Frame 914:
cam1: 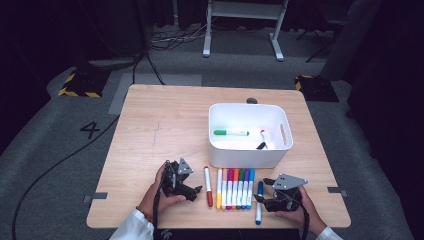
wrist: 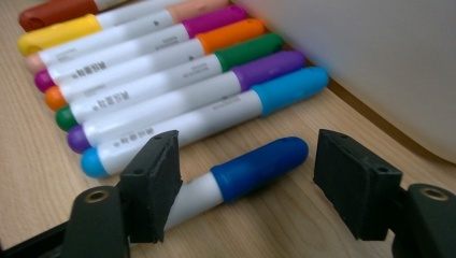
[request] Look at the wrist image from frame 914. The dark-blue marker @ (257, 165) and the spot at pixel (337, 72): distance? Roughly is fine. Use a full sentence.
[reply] A straight line from the dark-blue marker @ (257, 165) to the spot at pixel (337, 72) would be 7 cm long.
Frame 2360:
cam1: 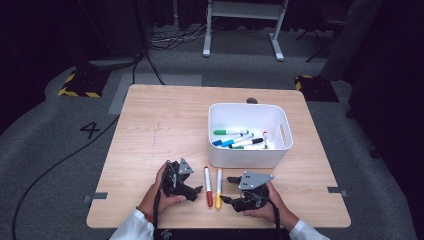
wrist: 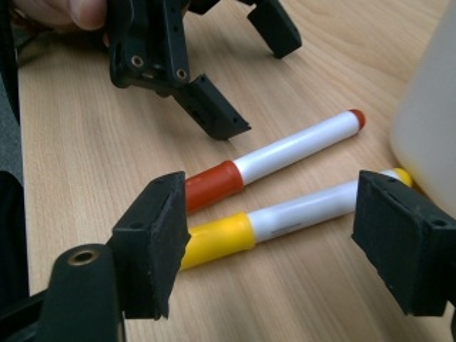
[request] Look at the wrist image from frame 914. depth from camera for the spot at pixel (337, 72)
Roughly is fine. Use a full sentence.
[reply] The distance from the camera to the spot at pixel (337, 72) is 13 cm.
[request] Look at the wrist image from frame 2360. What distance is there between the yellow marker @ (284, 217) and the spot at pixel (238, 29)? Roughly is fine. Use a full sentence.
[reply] In the real scene, the yellow marker @ (284, 217) and the spot at pixel (238, 29) are separated by 19 cm, point to point.
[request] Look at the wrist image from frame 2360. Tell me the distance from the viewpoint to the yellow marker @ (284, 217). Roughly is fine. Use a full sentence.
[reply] By my estimate, the yellow marker @ (284, 217) is 14 cm from the camera.
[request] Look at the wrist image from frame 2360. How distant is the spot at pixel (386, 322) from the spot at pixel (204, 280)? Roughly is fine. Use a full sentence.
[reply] The spot at pixel (204, 280) and the spot at pixel (386, 322) sit about 8 cm from each other.
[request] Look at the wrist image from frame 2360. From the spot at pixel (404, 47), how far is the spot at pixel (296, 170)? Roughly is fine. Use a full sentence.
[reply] Measured in 3D, the distance from the spot at pixel (404, 47) to the spot at pixel (296, 170) is 16 cm.
